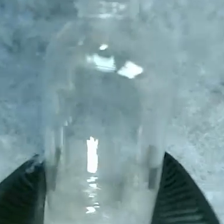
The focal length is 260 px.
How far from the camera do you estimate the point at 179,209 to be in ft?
0.29

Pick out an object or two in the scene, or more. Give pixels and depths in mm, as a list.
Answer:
- bare bottle [101, 101]: 102 mm

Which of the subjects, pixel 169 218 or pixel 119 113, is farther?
pixel 119 113

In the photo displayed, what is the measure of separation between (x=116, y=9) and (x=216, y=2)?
0.113 feet

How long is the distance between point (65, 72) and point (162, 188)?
55 millimetres

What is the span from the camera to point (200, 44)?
0.10 metres

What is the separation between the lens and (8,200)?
0.286ft

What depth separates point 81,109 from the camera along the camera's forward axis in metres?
0.10

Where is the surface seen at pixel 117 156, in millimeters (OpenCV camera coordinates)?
(2, 19, 112)

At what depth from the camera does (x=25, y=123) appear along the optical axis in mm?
113

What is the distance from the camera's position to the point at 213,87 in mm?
109

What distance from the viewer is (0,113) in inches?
4.36

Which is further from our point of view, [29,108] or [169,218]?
[29,108]

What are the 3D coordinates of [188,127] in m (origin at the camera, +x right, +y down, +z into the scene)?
(0.032, 0.007, 0.116)

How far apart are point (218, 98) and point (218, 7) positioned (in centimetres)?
3.5

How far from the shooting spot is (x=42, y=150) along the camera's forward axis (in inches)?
4.68

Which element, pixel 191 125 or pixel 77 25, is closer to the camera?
pixel 77 25

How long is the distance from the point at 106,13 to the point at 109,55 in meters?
0.01
